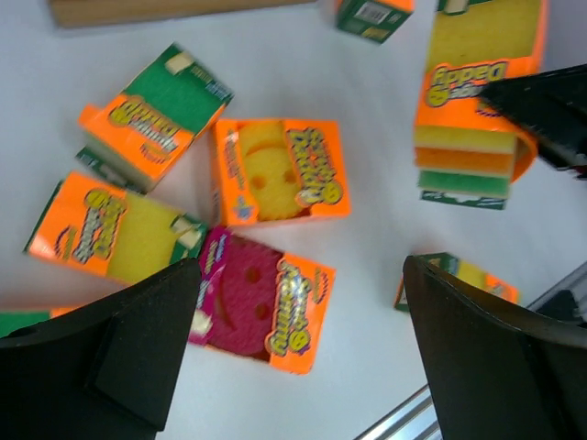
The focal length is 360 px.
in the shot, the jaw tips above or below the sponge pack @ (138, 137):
Below
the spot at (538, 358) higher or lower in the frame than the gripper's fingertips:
Lower
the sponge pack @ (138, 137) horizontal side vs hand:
Left
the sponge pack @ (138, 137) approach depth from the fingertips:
6.5 in
